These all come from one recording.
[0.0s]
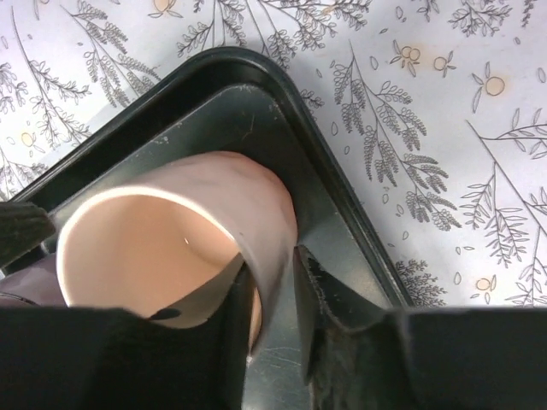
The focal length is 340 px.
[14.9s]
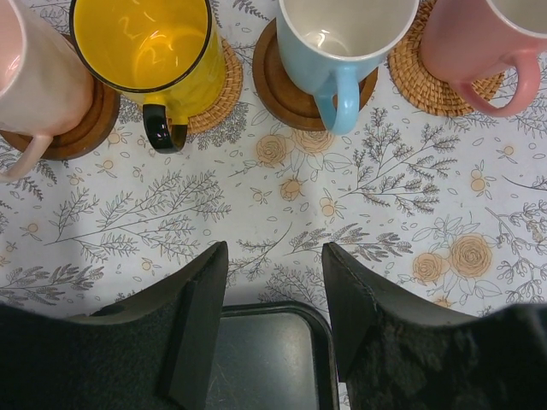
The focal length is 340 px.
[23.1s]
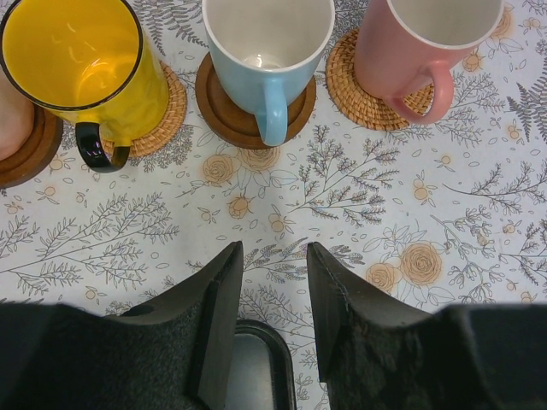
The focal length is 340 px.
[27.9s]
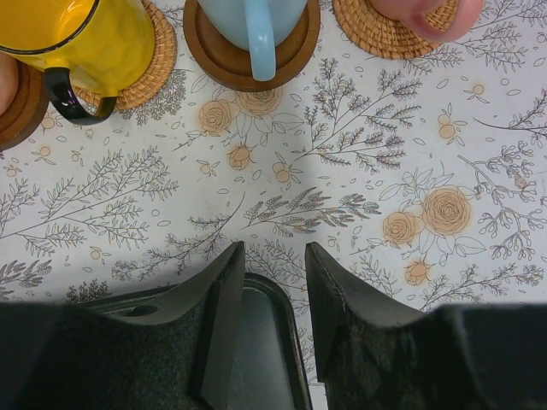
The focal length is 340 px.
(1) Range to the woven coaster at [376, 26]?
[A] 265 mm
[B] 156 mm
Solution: A
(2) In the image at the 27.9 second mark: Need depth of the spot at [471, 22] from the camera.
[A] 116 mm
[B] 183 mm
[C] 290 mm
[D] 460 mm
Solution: B
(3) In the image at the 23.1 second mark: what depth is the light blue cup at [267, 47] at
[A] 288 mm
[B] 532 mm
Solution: A
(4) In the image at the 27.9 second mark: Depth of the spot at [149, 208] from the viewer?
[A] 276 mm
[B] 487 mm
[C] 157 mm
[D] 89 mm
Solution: A
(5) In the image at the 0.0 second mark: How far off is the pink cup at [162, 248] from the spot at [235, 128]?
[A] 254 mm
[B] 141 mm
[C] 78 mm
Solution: C
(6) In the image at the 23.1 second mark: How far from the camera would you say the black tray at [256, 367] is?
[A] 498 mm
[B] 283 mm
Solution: B
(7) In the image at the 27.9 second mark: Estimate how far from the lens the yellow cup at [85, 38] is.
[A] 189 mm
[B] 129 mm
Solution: A
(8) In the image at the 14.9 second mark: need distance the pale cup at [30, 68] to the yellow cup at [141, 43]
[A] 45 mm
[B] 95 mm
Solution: B
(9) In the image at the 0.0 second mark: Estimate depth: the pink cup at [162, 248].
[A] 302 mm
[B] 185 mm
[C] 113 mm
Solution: B
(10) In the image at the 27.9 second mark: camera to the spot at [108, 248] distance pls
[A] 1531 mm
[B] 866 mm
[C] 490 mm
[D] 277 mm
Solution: D
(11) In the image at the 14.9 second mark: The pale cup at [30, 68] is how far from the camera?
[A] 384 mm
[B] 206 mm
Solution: B
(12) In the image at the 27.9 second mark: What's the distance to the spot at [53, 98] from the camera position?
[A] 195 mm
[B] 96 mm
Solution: A
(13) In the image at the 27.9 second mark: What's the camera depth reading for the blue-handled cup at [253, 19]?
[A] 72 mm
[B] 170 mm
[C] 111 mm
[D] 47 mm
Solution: B
